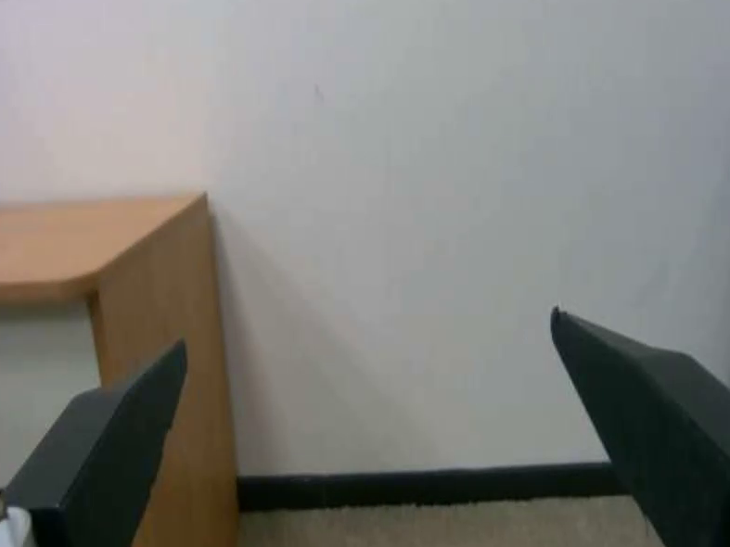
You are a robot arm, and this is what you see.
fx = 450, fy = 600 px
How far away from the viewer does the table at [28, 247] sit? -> 0.451 metres
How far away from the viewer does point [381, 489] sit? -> 0.813 metres
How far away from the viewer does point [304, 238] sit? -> 0.716 metres
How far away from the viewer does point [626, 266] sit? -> 0.744 metres
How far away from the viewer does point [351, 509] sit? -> 0.819 metres
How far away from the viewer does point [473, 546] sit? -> 0.752 metres
